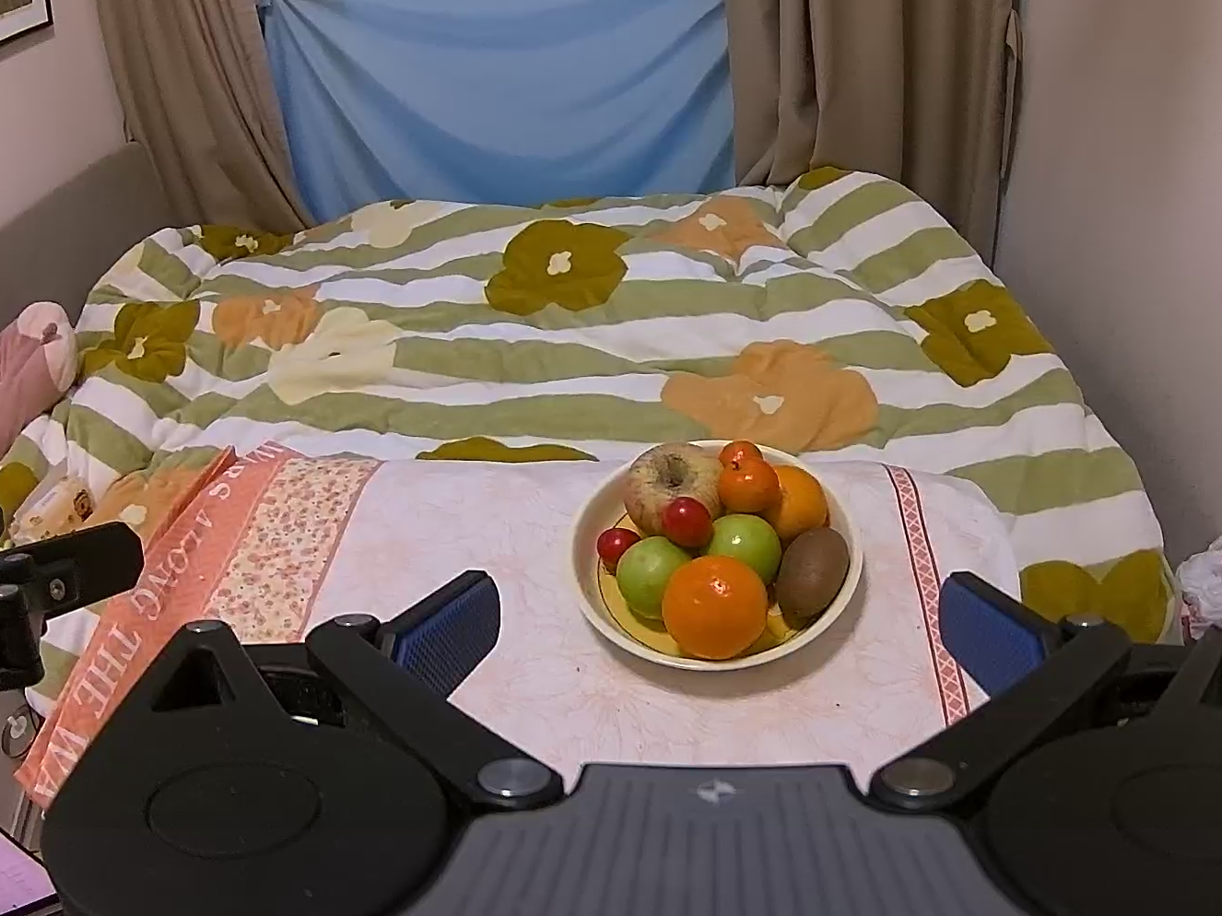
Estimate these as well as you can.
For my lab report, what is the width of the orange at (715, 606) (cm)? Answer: That'd be about 6 cm.
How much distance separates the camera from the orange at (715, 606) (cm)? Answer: Around 37 cm.
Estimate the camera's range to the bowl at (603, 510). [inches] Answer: About 20 in.
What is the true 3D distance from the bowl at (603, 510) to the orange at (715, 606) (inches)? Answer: approx 6 in
